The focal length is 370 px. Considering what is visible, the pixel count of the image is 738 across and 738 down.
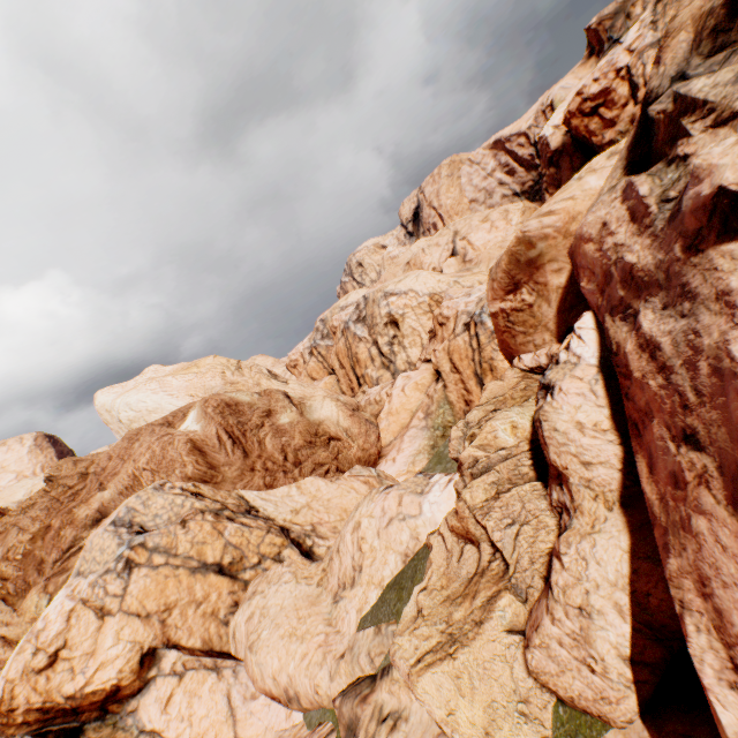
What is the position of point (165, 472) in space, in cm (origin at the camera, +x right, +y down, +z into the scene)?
(-1127, 572, 2044)

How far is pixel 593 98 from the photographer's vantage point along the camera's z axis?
162 ft

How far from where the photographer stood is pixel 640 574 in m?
4.41

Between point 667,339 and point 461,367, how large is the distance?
78.7 feet

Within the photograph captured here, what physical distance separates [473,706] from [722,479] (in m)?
5.62

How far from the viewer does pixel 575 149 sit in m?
57.0

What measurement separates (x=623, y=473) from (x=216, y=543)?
1714 cm

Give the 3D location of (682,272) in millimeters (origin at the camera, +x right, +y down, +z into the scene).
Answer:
(3322, -1022, 3916)

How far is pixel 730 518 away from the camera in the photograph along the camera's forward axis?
3020 millimetres

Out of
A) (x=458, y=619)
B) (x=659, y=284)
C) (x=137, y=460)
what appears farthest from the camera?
(x=137, y=460)

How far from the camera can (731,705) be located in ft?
9.27

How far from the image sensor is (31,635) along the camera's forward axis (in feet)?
42.3

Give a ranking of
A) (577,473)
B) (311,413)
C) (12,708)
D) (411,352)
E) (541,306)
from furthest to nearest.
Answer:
(411,352)
(311,413)
(12,708)
(541,306)
(577,473)

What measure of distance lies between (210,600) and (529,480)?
14946 mm

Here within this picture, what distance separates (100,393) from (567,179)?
232ft

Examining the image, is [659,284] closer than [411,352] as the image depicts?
Yes

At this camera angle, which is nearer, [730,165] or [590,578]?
[730,165]

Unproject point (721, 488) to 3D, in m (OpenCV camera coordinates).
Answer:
(3.00, 1.02, 3.14)

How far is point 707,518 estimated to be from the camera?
323cm

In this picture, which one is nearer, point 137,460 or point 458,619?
point 458,619

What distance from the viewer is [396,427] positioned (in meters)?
32.8

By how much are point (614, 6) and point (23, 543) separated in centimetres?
9427

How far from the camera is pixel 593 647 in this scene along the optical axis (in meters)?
4.62
